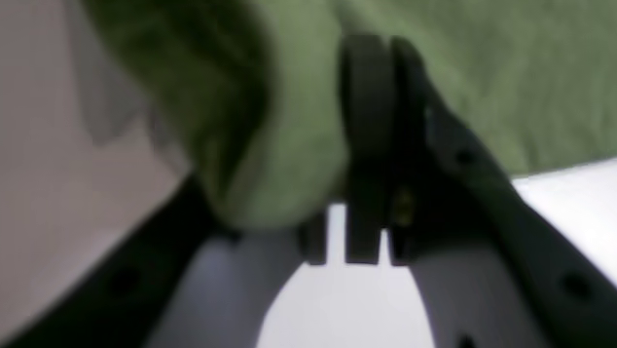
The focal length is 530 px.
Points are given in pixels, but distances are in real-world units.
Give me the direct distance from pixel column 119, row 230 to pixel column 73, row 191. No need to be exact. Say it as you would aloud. twelve millimetres
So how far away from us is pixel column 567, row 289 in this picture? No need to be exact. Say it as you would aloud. sixty-three millimetres
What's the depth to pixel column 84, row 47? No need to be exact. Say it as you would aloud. one hundred ten millimetres
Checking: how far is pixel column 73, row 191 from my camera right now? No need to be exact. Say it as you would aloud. one hundred eleven millimetres
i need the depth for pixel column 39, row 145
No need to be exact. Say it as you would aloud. one hundred nine millimetres
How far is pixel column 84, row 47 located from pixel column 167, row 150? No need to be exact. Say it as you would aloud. twenty-seven millimetres
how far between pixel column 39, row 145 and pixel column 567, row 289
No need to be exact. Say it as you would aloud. ninety-eight millimetres
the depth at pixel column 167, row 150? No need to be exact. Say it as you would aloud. one hundred sixteen millimetres
